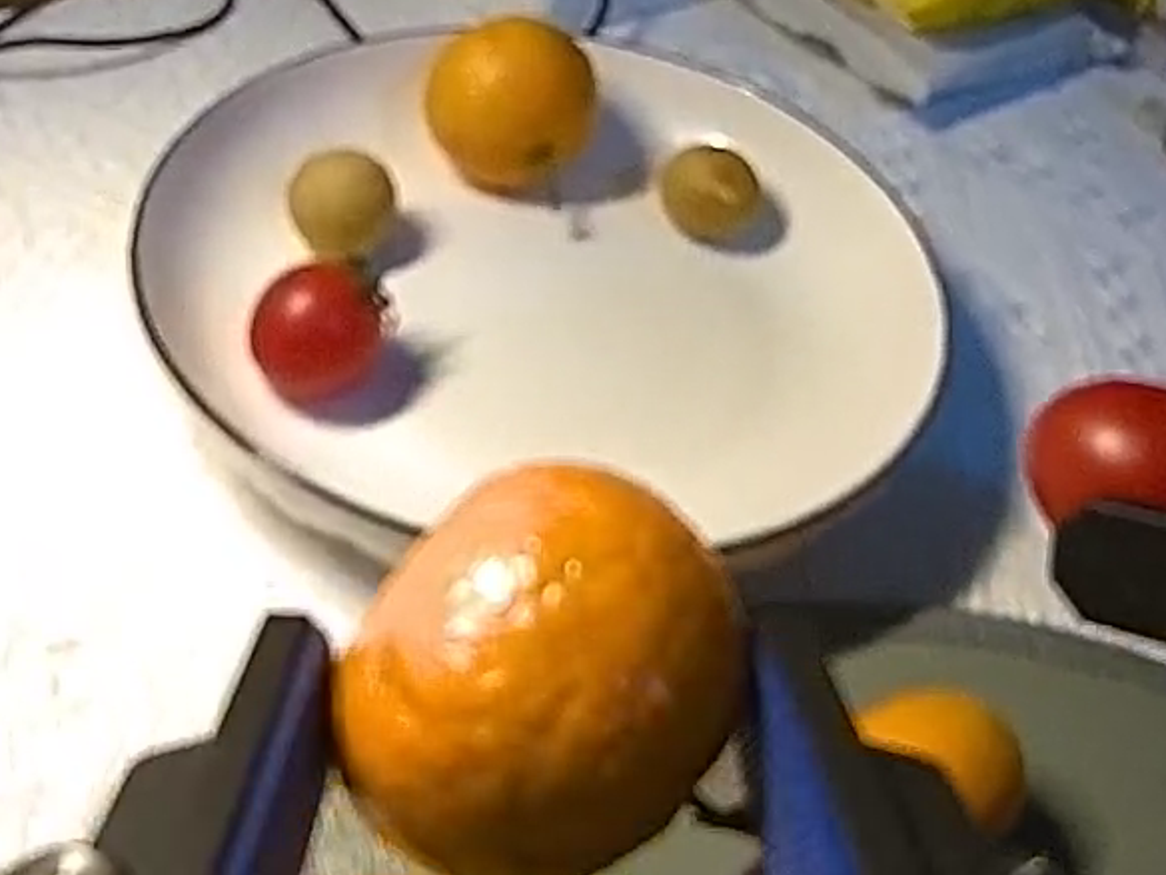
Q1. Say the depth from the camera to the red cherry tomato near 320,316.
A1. Its depth is about 23.7cm.

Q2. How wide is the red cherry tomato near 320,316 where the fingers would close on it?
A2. roughly 2.7cm

